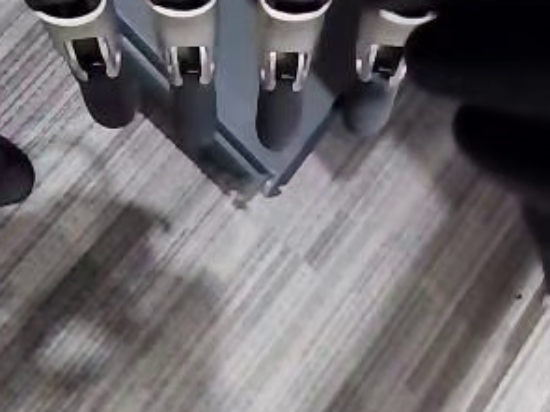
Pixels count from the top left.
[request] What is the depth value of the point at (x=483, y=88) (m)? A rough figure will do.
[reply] 0.07 meters
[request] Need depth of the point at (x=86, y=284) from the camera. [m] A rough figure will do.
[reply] 0.56 meters
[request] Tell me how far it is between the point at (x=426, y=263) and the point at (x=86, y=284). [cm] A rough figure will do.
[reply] 42 centimeters
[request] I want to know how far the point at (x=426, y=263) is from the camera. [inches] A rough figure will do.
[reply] 29 inches
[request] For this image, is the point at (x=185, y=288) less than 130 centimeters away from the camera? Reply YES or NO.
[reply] YES
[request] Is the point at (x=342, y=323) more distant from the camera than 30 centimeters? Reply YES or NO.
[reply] YES
